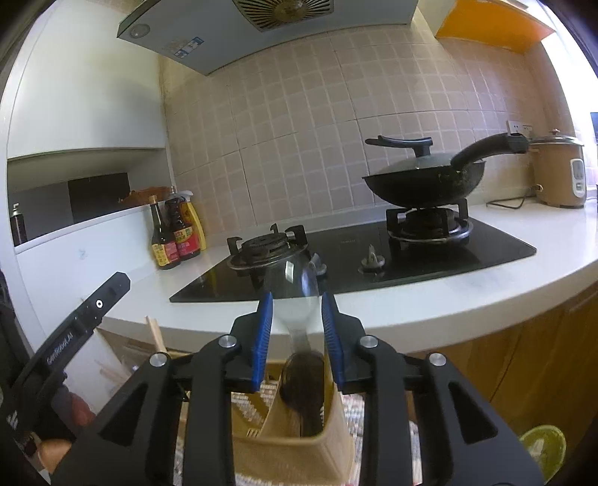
Give me the depth of the lidded black wok @ (422, 179). (Unit: cm) A rough figure will do. Tell me briefly.
=> Looks like 36 cm.
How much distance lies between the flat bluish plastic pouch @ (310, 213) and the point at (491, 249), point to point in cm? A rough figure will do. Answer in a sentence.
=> I can't find the flat bluish plastic pouch in this picture.
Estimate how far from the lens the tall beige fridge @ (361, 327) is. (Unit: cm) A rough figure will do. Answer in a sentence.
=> I don't see the tall beige fridge anywhere in the frame.
